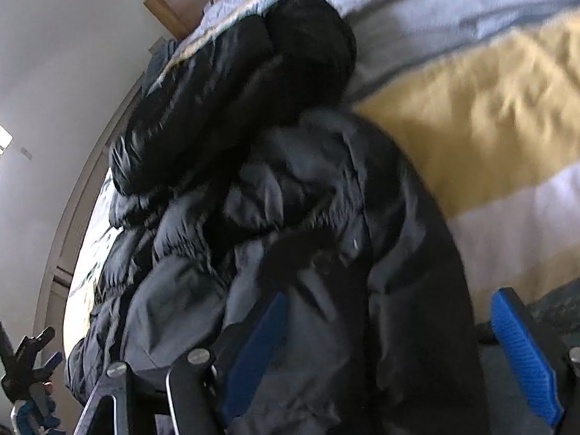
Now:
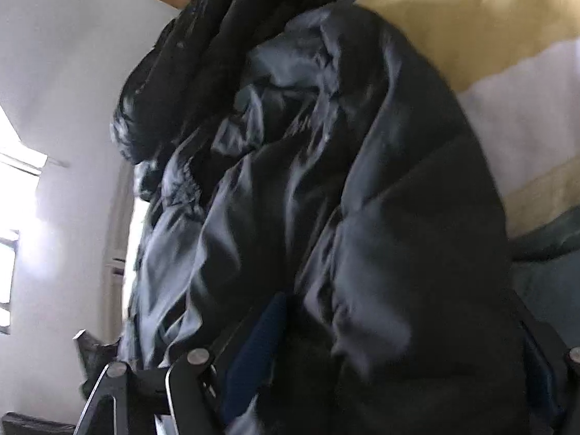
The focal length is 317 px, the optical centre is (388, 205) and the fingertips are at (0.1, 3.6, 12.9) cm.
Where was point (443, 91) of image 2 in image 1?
[440, 224]
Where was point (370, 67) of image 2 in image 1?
[389, 191]
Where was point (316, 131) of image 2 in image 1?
[339, 231]
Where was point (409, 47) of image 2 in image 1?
[415, 175]
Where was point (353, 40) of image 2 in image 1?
[377, 164]
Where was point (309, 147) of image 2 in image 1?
[332, 242]
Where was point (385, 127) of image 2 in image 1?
[408, 240]
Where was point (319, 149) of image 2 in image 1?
[344, 247]
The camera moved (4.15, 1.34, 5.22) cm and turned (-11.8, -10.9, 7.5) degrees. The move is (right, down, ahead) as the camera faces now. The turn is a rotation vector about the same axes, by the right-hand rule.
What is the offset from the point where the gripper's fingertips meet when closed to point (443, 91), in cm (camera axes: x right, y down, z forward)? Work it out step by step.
In image 1: (440, 224)
Lens distortion: small
With the camera's turn undone = (440, 224) rotated by (11.8, 10.9, -7.5) degrees = (504, 146)
Shift in x = 504 − 443 = 61 px
Pixels from centre = 504 − 388 = 116 px
Depth = (focal length × move right − pixels from centre × move ahead) ÷ shift = (317 × 4.15 − 116 × 5.22) ÷ 61 = (1315.55 − 605.52) ÷ 61 = 710.03 ÷ 61 = 11.6 cm
Right of the camera ≈ 2.1 cm
Down from the camera ≈ -4.5 cm
From the fingertips = (right, down, depth) − fingertips = (2.1, -4.5, 11.6) − (0.1, 3.6, 12.9) = (2.0, -8.1, -1.3) cm
Is that point where the fingertips would close? no
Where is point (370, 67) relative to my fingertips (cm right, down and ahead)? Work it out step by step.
In image 1: (389, 191)
Lens distortion: small
With the camera's turn undone = (389, 191) rotated by (11.8, 10.9, -7.5) degrees = (445, 119)
Shift in x = 445 − 370 = 75 px
Pixels from centre = 445 − 388 = 57 px
Depth = (focal length × move right − pixels from centre × move ahead) ÷ shift = (317 × 4.15 − 57 × 5.22) ÷ 75 = (1315.55 − 297.54) ÷ 75 = 1018.01 ÷ 75 = 13.6 cm
Right of the camera ≈ -0.8 cm
Down from the camera ≈ -6.3 cm
From the fingertips = (right, down, depth) − fingertips = (-0.8, -6.3, 13.6) − (0.1, 3.6, 12.9) = (-0.9, -9.9, 0.7) cm
Is that point where the fingertips would close? no
